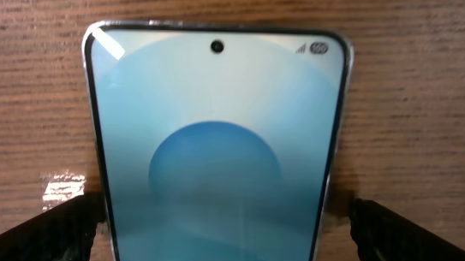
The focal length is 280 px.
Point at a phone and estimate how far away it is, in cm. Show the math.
Location: (216, 96)
Endpoints: (97, 143), (336, 143)
Size in the image = 336 - 97 = 239 px
Physical size ~ 7.1 cm
Distance from the camera = focal length * physical size / size in the image = 280 * 7.1 / 239 = 8.3 cm
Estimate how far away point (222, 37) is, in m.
0.071
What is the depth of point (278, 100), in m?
0.078
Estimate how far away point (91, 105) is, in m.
0.078
